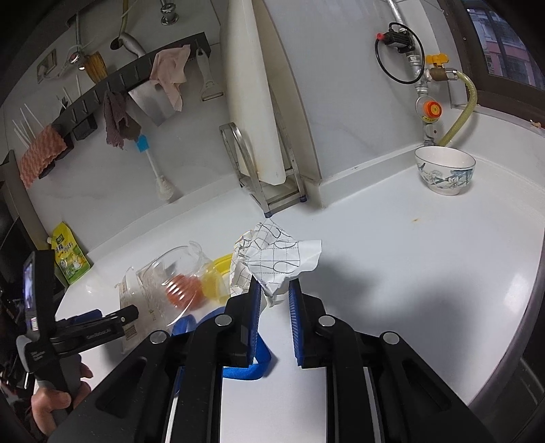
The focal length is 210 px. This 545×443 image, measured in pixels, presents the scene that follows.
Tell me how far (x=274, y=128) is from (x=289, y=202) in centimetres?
15.8

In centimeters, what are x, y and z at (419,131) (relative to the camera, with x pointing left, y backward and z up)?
(-32.3, -34.2, 22.4)

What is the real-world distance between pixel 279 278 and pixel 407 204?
26.6 cm

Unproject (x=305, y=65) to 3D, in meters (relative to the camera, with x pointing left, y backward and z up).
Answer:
(-0.046, -0.228, 0.239)

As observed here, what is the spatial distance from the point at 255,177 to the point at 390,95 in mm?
303

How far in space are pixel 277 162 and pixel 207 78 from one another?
1.022 ft

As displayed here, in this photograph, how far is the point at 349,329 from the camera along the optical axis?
71mm

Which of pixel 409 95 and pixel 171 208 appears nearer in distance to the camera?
pixel 409 95

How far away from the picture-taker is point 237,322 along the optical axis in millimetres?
79

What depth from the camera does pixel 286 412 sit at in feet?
0.376

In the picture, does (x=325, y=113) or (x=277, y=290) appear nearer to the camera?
(x=277, y=290)

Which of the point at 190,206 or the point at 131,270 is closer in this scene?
the point at 131,270

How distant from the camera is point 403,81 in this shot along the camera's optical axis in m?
0.250

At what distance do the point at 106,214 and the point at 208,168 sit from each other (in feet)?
1.066

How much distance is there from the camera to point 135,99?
330mm

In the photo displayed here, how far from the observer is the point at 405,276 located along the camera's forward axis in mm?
181

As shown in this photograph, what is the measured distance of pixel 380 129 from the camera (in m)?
0.314

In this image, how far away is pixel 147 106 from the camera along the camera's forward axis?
0.353 metres

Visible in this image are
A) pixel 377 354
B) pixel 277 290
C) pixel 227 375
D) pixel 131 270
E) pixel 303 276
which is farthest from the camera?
pixel 131 270

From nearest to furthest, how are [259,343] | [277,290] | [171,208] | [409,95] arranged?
1. [277,290]
2. [259,343]
3. [409,95]
4. [171,208]

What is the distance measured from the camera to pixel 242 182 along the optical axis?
0.493 m

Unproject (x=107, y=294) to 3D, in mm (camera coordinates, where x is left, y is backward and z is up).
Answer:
(337, -312, -126)

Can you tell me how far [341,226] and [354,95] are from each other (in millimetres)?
218
